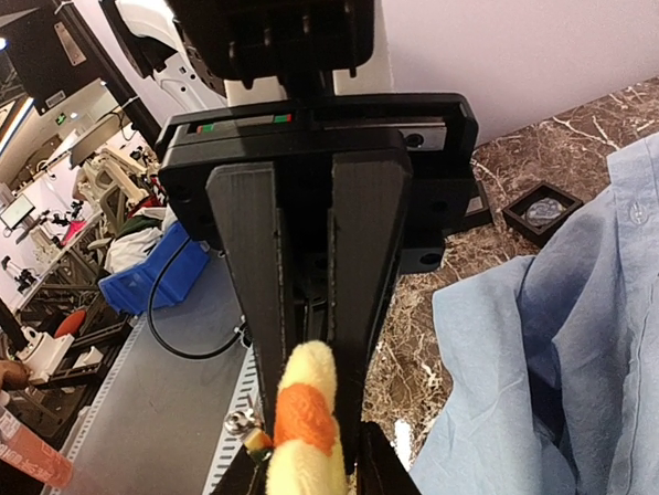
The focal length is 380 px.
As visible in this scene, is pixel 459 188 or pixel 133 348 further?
pixel 133 348

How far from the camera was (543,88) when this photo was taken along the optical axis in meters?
0.51

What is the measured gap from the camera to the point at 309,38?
0.06m

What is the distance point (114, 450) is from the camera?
1.420ft

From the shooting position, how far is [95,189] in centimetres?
245.3

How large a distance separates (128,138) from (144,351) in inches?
34.72

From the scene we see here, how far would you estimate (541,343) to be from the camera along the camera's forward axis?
0.21 metres

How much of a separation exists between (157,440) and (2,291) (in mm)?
3605

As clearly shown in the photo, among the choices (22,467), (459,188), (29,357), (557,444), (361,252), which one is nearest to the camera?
(361,252)

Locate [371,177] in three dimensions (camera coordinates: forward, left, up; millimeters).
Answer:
(90, -10, 17)

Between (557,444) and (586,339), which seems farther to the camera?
(557,444)

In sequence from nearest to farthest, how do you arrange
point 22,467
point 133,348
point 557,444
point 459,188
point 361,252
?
point 361,252
point 459,188
point 557,444
point 22,467
point 133,348

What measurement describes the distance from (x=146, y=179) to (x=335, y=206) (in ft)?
4.20

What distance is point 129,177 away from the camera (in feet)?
3.95

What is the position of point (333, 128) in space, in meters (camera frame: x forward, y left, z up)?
(0.102, -0.001, 0.033)

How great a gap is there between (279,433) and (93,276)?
3.70 meters

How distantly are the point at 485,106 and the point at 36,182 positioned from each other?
12.960 ft

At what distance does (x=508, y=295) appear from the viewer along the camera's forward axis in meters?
0.21

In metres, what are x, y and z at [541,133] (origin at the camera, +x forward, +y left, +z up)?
(0.500, -0.326, 0.174)

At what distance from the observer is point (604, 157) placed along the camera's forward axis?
1.269ft

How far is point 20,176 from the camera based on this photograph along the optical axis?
411.9 centimetres

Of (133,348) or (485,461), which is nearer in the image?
(485,461)

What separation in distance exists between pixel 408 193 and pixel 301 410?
0.185 feet
